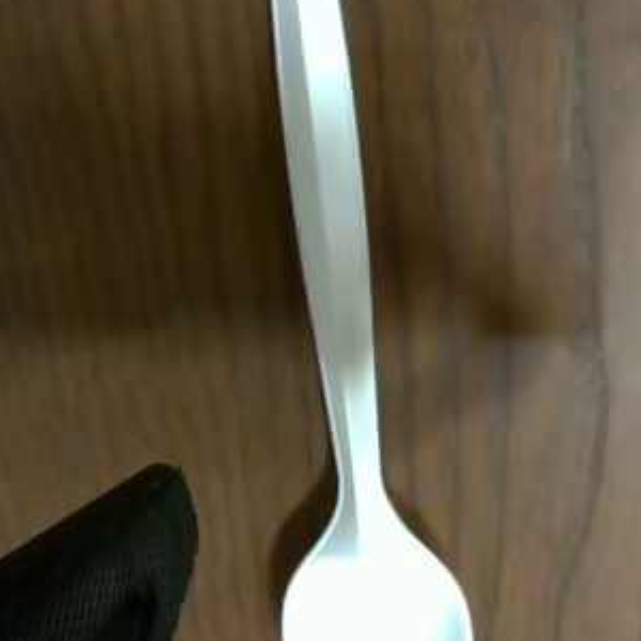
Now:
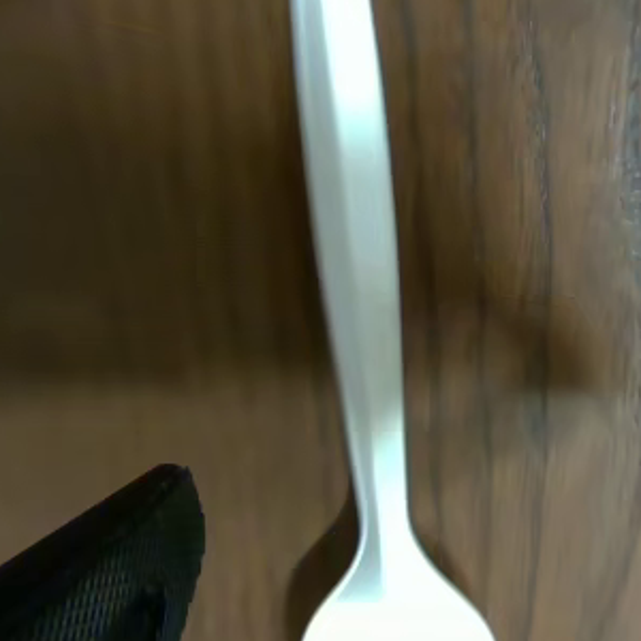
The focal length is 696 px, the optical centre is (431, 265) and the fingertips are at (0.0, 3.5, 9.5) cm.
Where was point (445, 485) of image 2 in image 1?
[416, 445]
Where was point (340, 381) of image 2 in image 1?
[317, 350]
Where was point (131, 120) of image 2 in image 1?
[126, 112]
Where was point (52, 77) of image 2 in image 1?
[56, 72]
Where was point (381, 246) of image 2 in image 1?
[354, 233]
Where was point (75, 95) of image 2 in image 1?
[76, 87]
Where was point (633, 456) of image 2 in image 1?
[590, 419]
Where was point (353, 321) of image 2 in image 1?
[328, 299]
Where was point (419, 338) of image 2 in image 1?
[389, 307]
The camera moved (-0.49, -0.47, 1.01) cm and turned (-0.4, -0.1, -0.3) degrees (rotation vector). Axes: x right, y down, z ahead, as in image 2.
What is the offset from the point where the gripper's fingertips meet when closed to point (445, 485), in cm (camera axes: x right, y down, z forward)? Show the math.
Match in image 1: (416, 445)
Lens distortion: small
With the camera's turn undone = (416, 445) rotated by (0.4, 0.1, 0.3) degrees = (416, 440)
Shift in y = 440 - 485 = -45 px
Pixels from centre = 440 - 265 = 175 px
Depth = (focal length * move down - pixels from centre * move ahead) / shift = (696 * (-0.47) - 175 * 1.01) / (-45) = (-327.12 - 176.75) / (-45) = -503.87 / (-45) = 11.2 cm
Right of the camera = (x - centre x) * depth / focal length = (445 - 431) * 11.2 / 696 = 0.2 cm
Down from the camera = (y - centre y) * depth / focal length = (485 - 265) * 11.2 / 696 = 3.5 cm
From the fingertips = (right, down, depth) - fingertips = (0.2, 3.5, 11.2) - (0.0, 3.5, 9.5) = (0.2, 0.0, 1.7) cm
Between the fingers? no
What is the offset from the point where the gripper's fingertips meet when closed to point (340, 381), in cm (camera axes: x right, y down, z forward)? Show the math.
Match in image 1: (317, 350)
Lens distortion: small
With the camera's turn undone = (317, 350) rotated by (0.4, 0.1, 0.3) degrees = (318, 344)
Shift in y = 344 - 381 = -37 px
Pixels from centre = 344 - 265 = 79 px
Depth = (focal length * move down - pixels from centre * move ahead) / shift = (696 * (-0.47) - 79 * 1.01) / (-37) = (-327.12 - 79.79) / (-37) = -406.91 / (-37) = 11.0 cm
Right of the camera = (x - centre x) * depth / focal length = (340 - 431) * 11.0 / 696 = -1.4 cm
Down from the camera = (y - centre y) * depth / focal length = (381 - 265) * 11.0 / 696 = 1.8 cm
From the fingertips = (right, down, depth) - fingertips = (-1.4, 1.8, 11.0) - (0.0, 3.5, 9.5) = (-1.4, -1.7, 1.5) cm
Between the fingers? no
